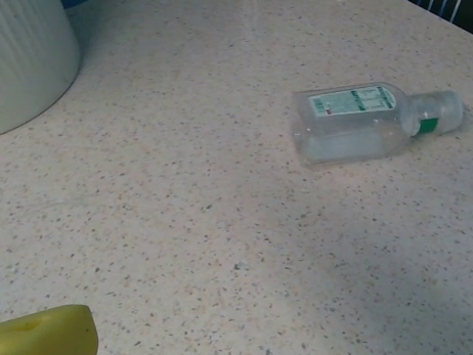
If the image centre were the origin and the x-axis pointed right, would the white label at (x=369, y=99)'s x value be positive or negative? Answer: positive
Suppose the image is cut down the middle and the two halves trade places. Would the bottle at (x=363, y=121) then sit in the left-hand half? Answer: yes
